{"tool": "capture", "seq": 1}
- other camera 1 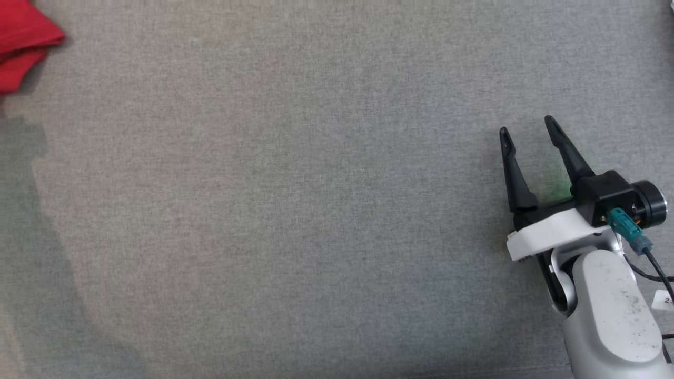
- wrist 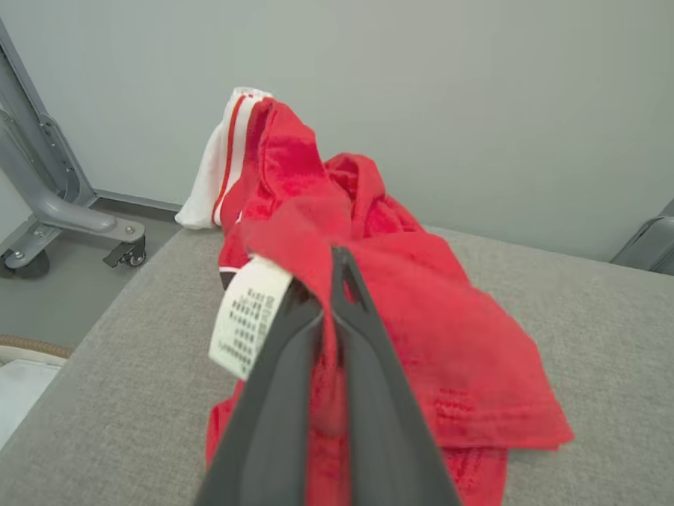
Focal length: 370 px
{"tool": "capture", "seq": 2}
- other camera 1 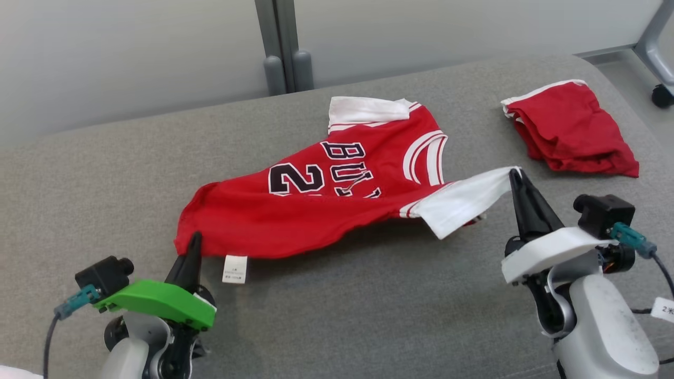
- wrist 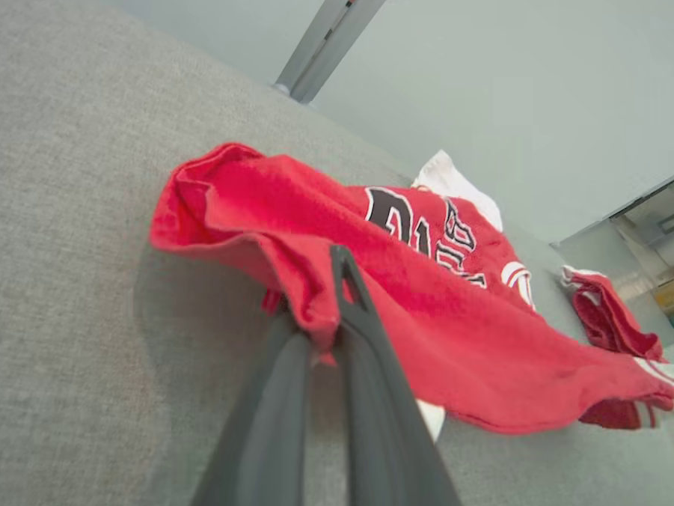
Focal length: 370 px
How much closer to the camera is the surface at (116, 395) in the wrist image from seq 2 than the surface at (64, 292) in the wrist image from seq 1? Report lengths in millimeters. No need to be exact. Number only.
486
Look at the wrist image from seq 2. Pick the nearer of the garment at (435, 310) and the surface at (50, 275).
surface at (50, 275)
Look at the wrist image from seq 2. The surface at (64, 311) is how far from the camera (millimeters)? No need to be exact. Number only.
134
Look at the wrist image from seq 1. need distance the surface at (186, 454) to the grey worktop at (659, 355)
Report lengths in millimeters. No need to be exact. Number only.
250
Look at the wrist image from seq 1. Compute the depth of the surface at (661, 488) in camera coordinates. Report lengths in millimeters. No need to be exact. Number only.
158
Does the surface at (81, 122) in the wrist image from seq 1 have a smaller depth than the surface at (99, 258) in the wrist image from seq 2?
nope
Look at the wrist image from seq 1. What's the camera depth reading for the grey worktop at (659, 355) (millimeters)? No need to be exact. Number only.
204
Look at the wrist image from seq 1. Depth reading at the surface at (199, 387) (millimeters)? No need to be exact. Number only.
182
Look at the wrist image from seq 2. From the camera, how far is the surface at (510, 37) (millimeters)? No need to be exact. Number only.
626
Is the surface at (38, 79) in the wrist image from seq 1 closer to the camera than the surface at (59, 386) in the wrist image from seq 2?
nope
